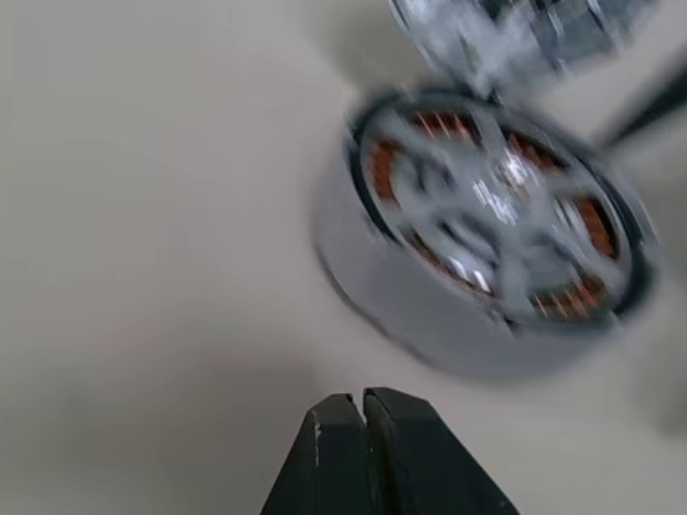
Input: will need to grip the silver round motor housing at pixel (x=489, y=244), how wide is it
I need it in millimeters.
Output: roughly 82 millimeters
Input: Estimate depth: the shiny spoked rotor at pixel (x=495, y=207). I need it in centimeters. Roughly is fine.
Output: roughly 15 centimeters
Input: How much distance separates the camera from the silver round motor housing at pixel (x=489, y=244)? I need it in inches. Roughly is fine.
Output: roughly 6 inches
